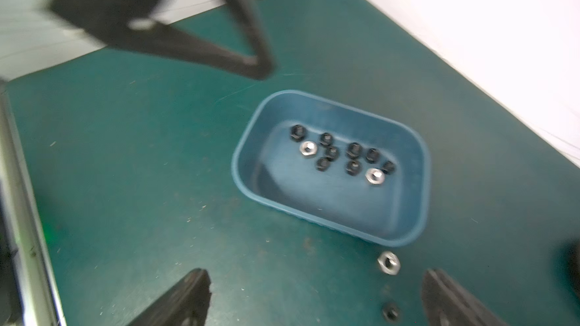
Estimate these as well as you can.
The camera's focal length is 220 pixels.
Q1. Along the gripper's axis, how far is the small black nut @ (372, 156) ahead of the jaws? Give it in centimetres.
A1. 26.9 cm along the approach axis.

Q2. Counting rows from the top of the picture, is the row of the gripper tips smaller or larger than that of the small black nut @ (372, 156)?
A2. The row number is larger for the gripper tips.

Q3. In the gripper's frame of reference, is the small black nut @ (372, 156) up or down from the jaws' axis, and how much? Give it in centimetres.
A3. It's 7.6 cm down.

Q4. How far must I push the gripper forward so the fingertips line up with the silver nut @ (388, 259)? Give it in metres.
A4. That'd be 0.153 m.

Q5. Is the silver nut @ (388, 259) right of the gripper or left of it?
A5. Looks like right.

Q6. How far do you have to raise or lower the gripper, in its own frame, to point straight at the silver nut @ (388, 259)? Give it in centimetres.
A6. You'd move 16.6 cm down.

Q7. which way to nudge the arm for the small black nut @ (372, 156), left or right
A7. Going by the photo, right.

